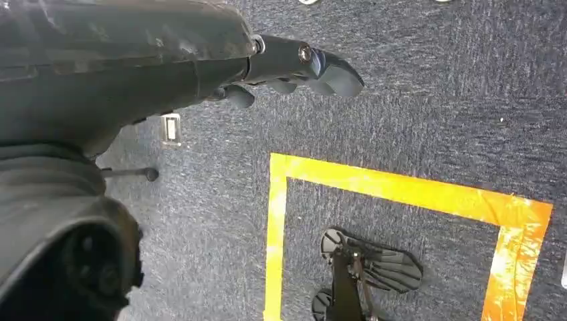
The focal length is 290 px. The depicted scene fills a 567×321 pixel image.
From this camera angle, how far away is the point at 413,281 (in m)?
0.579

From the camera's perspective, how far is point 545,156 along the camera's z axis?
1.471 ft

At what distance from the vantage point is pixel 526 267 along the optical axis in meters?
0.479

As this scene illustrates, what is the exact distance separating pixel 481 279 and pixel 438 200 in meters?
0.160

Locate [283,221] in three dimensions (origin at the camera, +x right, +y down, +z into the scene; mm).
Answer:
(-14, 159, 773)

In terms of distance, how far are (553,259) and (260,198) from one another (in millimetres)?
618

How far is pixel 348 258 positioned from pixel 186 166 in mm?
623

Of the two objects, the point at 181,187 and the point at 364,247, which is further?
the point at 181,187

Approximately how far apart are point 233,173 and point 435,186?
0.544 m

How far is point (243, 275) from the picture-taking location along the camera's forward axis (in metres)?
0.897

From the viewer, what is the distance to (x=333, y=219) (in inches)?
26.85

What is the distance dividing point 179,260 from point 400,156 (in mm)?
908

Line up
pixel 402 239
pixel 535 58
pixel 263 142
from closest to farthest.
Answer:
pixel 535 58 → pixel 402 239 → pixel 263 142

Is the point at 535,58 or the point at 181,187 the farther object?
the point at 181,187

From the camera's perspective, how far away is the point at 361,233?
2.109 feet

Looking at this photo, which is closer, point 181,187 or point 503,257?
point 503,257

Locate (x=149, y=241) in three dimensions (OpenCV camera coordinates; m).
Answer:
(-0.581, 0.334, 1.190)

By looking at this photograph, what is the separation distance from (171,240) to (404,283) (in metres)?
0.855

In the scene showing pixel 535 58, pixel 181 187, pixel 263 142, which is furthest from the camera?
pixel 181 187

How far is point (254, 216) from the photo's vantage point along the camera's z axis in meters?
0.831

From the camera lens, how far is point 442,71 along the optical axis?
511 millimetres

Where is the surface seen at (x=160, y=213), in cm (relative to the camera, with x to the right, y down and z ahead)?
(-49.6, 20.1, 110.8)

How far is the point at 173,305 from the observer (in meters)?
1.164
